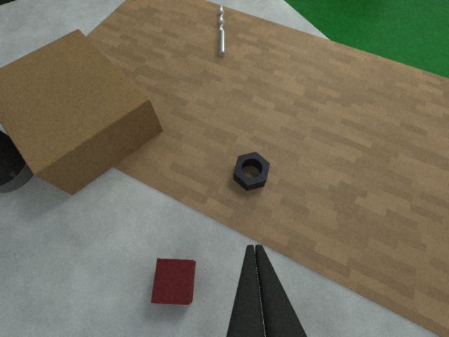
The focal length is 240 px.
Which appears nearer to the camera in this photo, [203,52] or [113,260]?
[113,260]

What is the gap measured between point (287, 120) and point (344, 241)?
13.9 cm

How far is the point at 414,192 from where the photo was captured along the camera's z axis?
9.34 inches

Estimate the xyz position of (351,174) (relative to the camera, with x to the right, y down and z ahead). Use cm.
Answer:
(13.1, 0.6, 24.5)

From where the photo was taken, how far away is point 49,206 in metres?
0.233

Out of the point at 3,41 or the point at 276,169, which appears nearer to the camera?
the point at 276,169

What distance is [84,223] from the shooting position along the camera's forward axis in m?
0.226

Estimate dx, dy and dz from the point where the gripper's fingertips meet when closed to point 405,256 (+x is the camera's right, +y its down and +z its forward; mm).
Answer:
(143, 28, 66)

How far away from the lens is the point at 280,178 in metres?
0.243

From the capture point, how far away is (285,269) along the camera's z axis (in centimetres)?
20.9

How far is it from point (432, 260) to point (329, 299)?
0.101 meters

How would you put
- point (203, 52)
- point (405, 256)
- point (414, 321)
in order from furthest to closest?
point (203, 52)
point (405, 256)
point (414, 321)

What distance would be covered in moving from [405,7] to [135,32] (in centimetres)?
205.1

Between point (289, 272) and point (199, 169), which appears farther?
point (199, 169)

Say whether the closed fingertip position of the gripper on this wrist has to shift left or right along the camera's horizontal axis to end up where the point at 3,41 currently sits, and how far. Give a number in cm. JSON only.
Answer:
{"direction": "left", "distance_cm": 32.4}

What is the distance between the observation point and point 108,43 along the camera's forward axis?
326mm

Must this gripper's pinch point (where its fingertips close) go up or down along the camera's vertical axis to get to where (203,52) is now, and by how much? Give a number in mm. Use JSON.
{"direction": "up", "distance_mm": 205}

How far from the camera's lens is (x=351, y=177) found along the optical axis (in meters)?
0.244

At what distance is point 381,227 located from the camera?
0.731ft

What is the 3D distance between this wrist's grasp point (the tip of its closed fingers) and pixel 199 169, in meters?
0.121

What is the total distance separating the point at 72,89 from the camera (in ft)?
0.733

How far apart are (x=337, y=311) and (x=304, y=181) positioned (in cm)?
11.5

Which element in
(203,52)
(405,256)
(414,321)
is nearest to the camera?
(414,321)

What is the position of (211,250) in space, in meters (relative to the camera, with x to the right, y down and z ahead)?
(-0.012, 0.075, 0.216)

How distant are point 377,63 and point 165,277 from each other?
0.353m

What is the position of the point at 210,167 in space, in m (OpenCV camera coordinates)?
(-0.015, -0.001, 0.249)

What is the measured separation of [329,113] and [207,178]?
160mm
